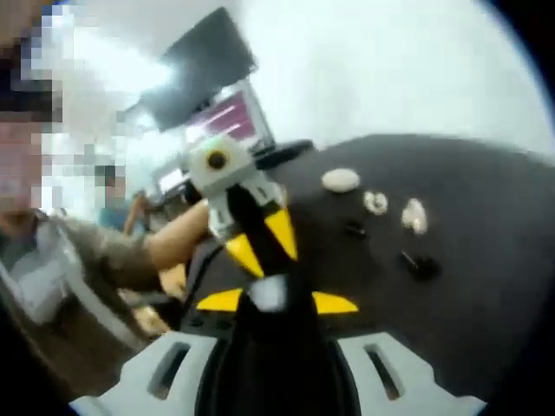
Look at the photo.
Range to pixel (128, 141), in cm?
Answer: I'd estimate 198.6cm.
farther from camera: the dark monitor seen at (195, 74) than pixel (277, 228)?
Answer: Yes
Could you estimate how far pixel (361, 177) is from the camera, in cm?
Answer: I'd estimate 29.7cm.
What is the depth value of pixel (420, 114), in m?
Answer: Pixel (420, 114) sits about 0.412m away.
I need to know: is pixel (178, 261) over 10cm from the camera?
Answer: Yes
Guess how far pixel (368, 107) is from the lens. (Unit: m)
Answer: The depth is 0.638m.
